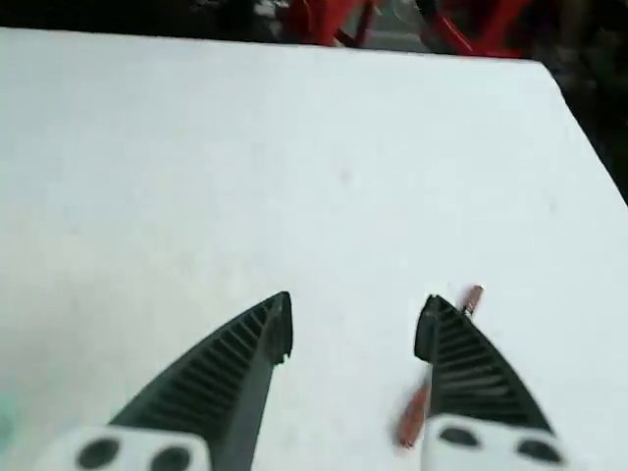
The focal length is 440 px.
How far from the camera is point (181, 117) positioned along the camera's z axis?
0.396m

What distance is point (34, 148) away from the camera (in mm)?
346

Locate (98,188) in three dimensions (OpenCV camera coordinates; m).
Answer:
(-0.174, -0.036, 0.342)

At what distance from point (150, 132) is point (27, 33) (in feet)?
0.517

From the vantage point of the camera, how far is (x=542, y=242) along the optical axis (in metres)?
0.420

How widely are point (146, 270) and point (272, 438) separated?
145mm

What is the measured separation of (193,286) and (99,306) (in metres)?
0.062

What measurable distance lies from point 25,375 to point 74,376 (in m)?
0.028

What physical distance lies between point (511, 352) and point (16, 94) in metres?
0.457

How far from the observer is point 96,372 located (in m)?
0.280

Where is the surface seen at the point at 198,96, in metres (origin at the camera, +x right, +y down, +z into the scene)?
(-0.117, -0.130, 0.413)

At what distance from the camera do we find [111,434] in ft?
0.251

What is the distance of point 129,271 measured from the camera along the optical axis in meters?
0.316

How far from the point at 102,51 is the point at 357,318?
1.110 feet

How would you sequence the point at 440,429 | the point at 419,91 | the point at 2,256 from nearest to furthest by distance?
the point at 440,429 < the point at 2,256 < the point at 419,91

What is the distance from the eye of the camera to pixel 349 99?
0.459 metres

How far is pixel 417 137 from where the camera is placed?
45.4 centimetres

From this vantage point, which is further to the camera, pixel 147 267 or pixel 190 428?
pixel 147 267

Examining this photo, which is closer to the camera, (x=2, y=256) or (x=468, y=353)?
(x=468, y=353)

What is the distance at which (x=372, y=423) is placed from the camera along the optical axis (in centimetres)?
30.3

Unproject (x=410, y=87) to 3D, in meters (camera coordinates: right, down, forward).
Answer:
(0.095, -0.164, 0.490)

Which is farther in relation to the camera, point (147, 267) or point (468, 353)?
point (147, 267)

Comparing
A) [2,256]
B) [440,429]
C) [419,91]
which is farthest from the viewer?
[419,91]
